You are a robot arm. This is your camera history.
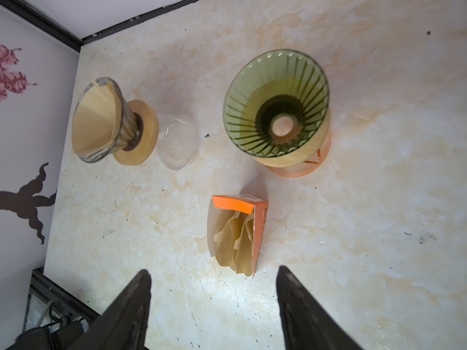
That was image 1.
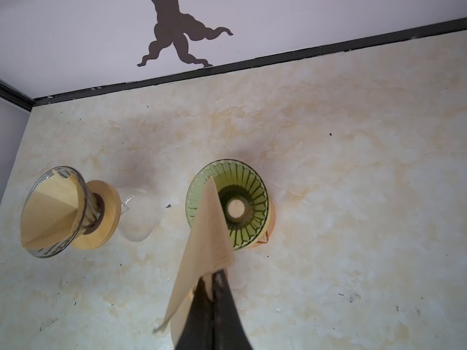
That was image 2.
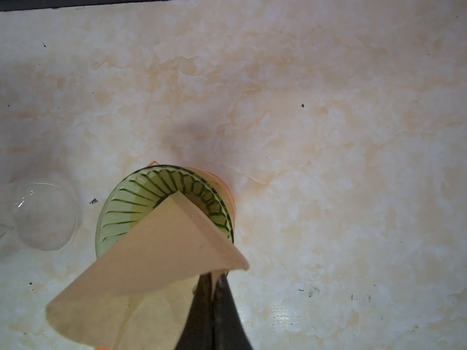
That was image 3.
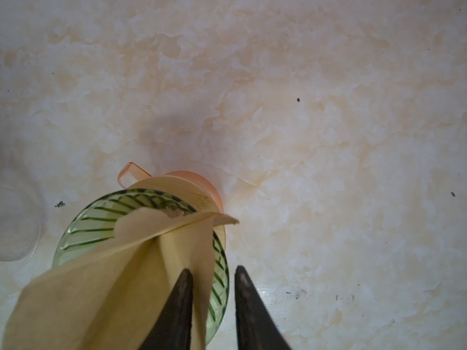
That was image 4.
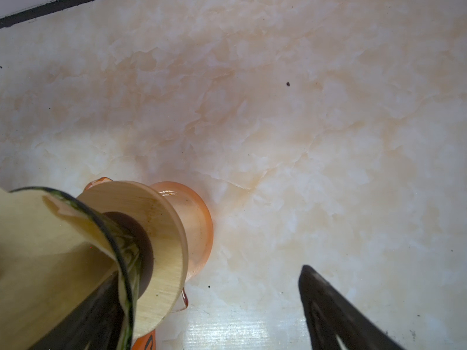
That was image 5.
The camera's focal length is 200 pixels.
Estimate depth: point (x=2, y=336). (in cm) 8 centimetres
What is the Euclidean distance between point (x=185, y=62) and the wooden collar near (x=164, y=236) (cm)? 20 centimetres
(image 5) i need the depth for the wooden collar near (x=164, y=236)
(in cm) 13 centimetres
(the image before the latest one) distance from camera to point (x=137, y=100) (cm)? 24 centimetres
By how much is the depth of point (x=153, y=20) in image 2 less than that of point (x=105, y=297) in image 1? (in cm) 6 centimetres
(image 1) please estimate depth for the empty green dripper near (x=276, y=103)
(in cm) 23 centimetres
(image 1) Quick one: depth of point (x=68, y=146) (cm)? 57 centimetres
